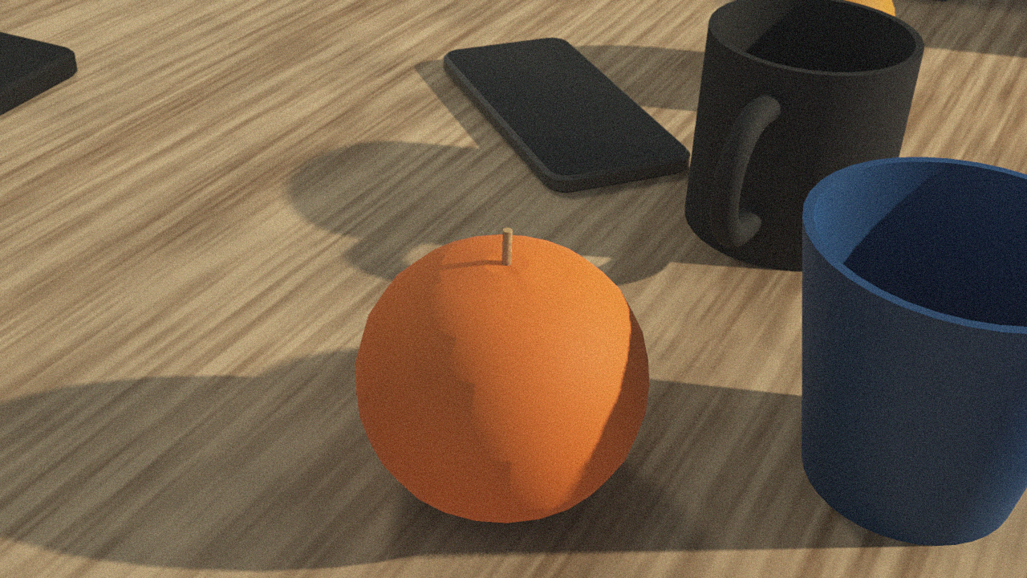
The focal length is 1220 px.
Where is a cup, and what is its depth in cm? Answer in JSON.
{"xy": [907, 370], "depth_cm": 30.6}
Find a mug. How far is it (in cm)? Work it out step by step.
Position in the image: (791, 116)
Opposite edges: (695, 120), (901, 146)
Span in pixels = √((901 - 695)² + (146 - 120)²) = 208 px
Actual span ≈ 7.6 cm
Depth = focal length · actual span / span in pixels = 1220 · 7.6 / 208 = 44.6 cm
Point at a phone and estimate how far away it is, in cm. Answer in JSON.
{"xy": [564, 115], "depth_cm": 55.0}
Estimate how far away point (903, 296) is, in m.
0.38
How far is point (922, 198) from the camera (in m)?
0.36
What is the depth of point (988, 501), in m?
0.33
